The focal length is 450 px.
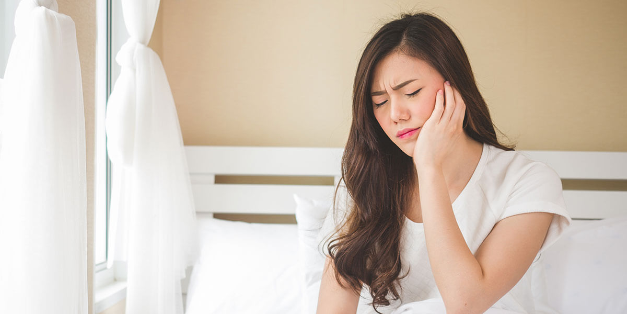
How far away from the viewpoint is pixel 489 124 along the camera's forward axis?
127 cm

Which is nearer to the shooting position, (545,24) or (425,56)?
(425,56)

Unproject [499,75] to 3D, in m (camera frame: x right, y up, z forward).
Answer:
(0.89, 0.39, 2.17)

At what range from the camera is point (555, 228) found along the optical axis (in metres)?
1.08

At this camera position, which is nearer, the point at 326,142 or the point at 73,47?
the point at 73,47

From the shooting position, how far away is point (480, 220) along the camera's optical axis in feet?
3.87

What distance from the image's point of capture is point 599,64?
214cm

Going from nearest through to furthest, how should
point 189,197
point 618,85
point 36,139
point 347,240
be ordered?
point 36,139, point 347,240, point 189,197, point 618,85

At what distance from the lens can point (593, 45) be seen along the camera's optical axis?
2.14 meters

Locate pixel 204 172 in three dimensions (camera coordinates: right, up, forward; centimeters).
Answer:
(-52, -8, 215)

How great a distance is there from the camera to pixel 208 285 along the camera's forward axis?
68.3 inches

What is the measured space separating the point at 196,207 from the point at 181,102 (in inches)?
21.0

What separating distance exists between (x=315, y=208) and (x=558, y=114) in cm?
127

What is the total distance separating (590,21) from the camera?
214 centimetres

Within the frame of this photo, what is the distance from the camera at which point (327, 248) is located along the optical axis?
1301 mm

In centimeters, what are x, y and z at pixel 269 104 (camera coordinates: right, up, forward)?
(-22, 26, 224)

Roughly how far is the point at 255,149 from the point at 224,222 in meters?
0.38

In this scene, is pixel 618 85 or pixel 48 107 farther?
pixel 618 85

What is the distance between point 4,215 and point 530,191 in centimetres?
118

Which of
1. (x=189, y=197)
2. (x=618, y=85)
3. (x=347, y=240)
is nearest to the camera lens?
(x=347, y=240)

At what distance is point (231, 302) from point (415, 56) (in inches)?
43.0

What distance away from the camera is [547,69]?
2154 millimetres

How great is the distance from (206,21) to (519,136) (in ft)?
5.33
